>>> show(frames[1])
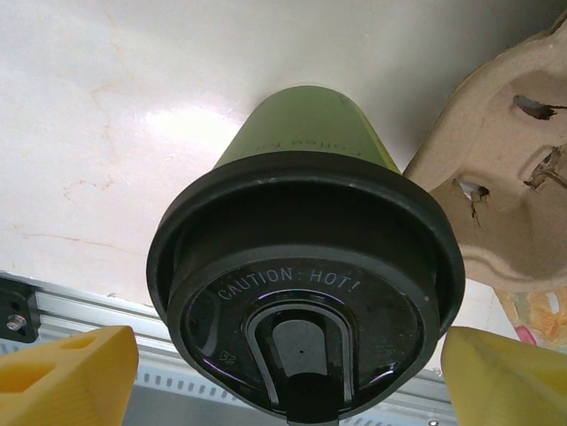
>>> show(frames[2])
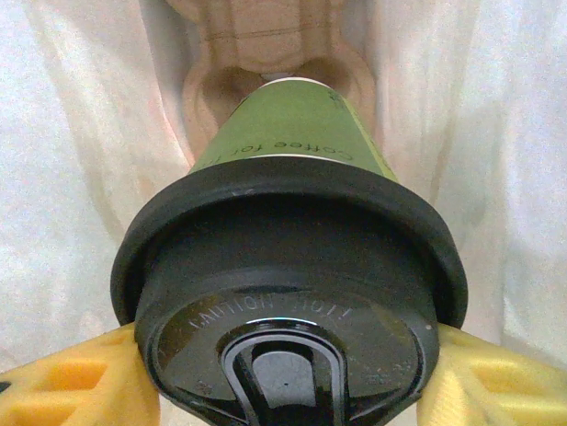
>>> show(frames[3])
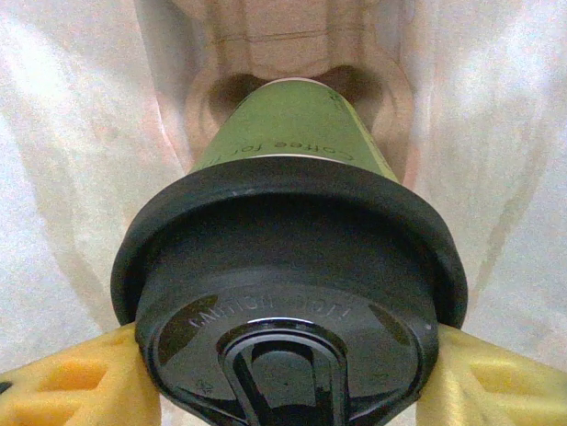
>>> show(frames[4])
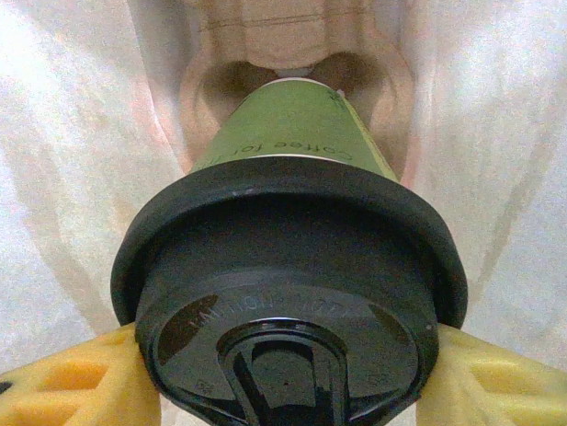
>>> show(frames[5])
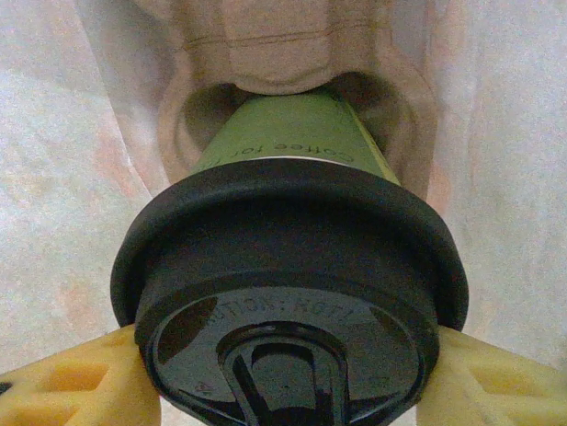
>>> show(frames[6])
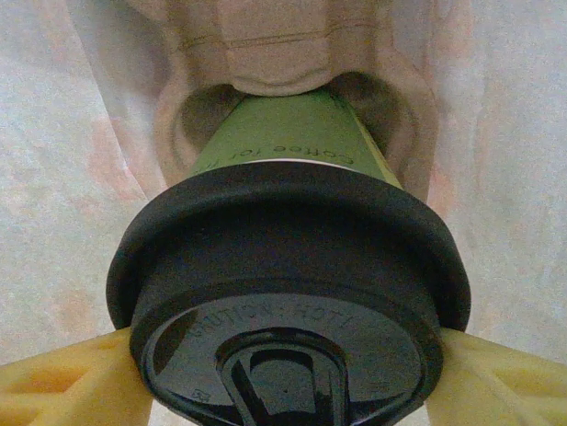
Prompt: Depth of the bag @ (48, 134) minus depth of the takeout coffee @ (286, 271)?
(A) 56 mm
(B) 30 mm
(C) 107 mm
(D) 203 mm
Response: (C) 107 mm

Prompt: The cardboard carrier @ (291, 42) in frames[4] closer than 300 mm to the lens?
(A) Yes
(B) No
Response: (A) Yes

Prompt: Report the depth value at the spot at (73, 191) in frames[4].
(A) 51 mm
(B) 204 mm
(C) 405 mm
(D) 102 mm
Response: (D) 102 mm

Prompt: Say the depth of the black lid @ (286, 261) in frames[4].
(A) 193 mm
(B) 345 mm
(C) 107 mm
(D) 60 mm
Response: (D) 60 mm

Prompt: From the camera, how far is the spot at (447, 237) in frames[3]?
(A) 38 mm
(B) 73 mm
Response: (B) 73 mm

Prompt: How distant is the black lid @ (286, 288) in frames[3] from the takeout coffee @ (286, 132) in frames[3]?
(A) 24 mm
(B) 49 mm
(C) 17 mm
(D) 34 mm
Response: (B) 49 mm

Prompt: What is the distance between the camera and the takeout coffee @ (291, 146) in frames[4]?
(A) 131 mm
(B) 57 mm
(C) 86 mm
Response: (C) 86 mm

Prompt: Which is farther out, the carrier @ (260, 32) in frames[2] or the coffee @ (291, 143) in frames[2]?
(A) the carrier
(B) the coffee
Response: (A) the carrier

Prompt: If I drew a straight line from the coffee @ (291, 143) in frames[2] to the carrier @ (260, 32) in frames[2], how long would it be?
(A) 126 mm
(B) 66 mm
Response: (A) 126 mm

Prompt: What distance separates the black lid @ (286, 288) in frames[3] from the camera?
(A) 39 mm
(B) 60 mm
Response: (B) 60 mm

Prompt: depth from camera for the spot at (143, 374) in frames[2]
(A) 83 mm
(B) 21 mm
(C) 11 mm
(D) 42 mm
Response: (A) 83 mm

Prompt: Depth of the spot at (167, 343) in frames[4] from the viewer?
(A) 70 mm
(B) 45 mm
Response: (A) 70 mm

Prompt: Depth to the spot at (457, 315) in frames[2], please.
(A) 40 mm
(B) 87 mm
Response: (B) 87 mm

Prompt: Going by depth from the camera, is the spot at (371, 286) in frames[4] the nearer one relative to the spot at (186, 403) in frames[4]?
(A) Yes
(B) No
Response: (A) Yes

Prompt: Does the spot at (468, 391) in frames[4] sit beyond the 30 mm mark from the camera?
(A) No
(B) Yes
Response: (B) Yes

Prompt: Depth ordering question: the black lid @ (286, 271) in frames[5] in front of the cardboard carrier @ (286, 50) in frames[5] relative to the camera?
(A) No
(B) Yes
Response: (B) Yes

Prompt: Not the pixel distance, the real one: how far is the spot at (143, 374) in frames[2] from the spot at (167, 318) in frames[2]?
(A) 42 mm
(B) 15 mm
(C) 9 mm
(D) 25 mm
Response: (D) 25 mm

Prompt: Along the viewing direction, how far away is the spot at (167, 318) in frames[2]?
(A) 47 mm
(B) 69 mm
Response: (B) 69 mm

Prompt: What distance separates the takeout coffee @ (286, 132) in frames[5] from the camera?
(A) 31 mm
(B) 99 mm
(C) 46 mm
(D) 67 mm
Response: (B) 99 mm

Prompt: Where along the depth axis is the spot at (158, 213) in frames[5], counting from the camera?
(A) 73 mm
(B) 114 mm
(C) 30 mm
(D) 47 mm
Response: (A) 73 mm

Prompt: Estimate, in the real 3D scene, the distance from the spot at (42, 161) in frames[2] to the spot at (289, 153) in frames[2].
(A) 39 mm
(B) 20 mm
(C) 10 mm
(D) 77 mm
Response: (D) 77 mm

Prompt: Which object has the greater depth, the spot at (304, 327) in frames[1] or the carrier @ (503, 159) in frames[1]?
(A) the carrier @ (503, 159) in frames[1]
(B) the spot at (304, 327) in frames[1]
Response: (A) the carrier @ (503, 159) in frames[1]

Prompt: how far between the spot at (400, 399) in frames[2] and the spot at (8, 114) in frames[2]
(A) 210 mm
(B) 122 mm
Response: (B) 122 mm

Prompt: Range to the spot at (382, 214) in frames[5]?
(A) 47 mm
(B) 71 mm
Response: (B) 71 mm

